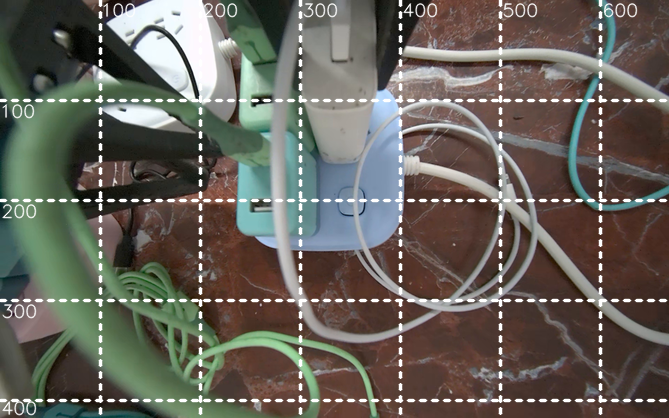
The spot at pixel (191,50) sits 168 mm from the camera.
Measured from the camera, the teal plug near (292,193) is 98 mm away.
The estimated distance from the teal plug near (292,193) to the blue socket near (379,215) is 57 mm.
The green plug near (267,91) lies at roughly 99 mm from the camera.
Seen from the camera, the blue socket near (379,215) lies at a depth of 134 mm.
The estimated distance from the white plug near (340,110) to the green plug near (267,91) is 40 mm.
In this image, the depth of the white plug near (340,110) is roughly 79 mm.
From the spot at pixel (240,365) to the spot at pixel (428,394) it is 127 mm.
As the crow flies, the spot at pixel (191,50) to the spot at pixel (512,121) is 230 mm.
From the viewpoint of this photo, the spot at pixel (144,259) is 187 mm away.
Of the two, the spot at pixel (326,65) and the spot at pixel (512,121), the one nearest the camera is the spot at pixel (326,65).
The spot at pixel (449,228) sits 158 mm from the camera.
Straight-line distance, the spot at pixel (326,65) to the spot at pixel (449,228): 125 mm.
